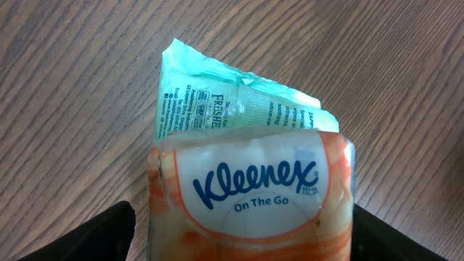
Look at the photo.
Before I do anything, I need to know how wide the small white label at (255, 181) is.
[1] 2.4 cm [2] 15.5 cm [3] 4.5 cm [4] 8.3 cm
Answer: 1
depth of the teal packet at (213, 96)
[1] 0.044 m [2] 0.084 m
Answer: 2
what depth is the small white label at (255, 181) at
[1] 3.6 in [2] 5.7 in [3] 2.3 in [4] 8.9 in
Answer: 3
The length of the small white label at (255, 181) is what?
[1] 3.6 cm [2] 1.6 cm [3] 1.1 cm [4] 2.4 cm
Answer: 1
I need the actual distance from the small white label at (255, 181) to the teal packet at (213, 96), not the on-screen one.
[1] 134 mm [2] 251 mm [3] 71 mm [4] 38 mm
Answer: 4
